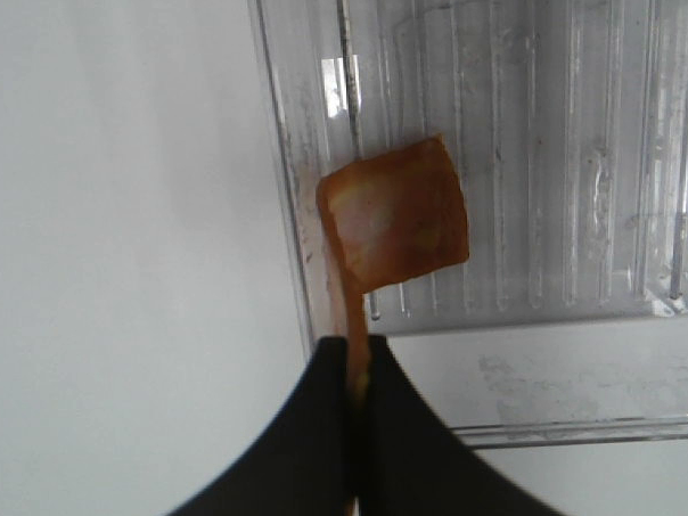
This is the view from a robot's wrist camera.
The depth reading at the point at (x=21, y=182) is 19 cm.
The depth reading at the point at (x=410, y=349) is 20 cm.
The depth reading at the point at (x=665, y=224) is 18 cm.
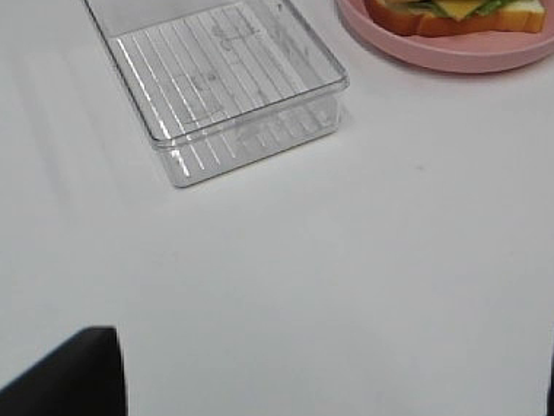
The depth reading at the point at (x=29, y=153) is 50 cm.
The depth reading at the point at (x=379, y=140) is 49 cm.
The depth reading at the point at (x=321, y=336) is 40 cm.
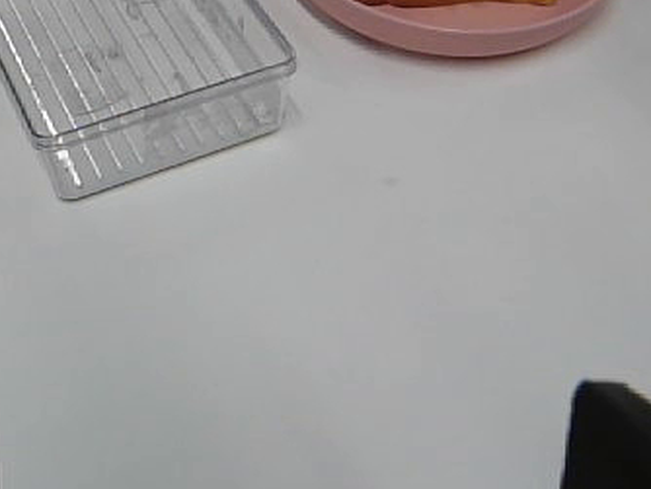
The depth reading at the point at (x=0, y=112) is 50 cm.
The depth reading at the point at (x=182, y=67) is 53 cm.
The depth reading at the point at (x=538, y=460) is 40 cm.
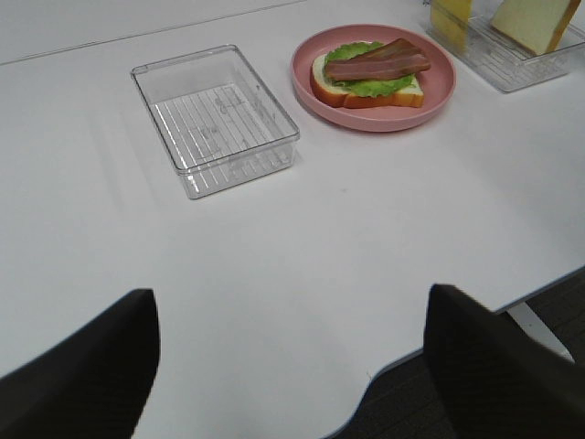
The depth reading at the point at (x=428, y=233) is 45 cm.
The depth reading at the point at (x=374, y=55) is 57 cm.
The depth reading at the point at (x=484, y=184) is 49 cm.
